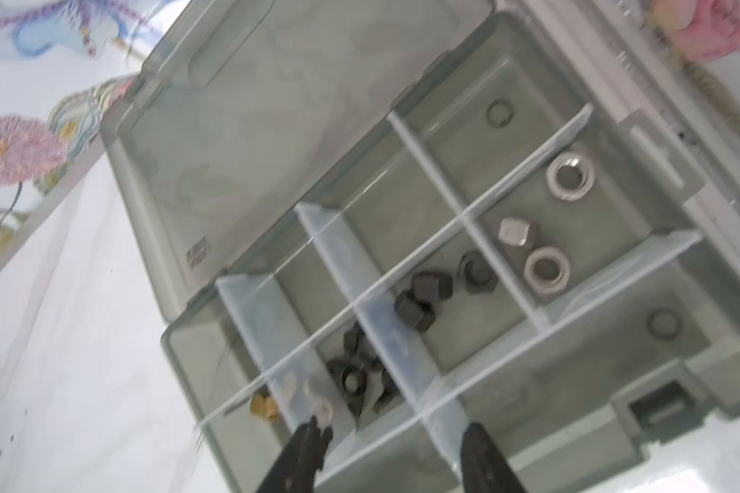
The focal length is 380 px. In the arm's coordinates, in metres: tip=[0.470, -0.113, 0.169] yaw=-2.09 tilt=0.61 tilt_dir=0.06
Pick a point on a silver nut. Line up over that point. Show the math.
Silver nut: pixel (516, 230)
Where the gripper would land: (471, 322)
Error right in the picture ≈ 0.028 m
Error up in the picture ≈ 0.053 m
Picture right, in the arm's axes = (cos(yaw), sin(yaw)) = (cos(-2.09), sin(-2.09)) = (-0.496, -0.868)
Picture up, in the arm's axes = (-sin(yaw), cos(yaw)) = (0.868, -0.496)
Move = error right × picture right + error up × picture up = 0.028 × (-0.496, -0.868) + 0.053 × (0.868, -0.496) = (0.032, -0.051) m
Target = tip + move = (0.470, -0.113) + (0.032, -0.051) = (0.502, -0.164) m
Length of the move = √(0.032² + (-0.051)²) = 0.060 m
Already lined up (within 0.02 m)? 0.060 ≥ 0.02, so no
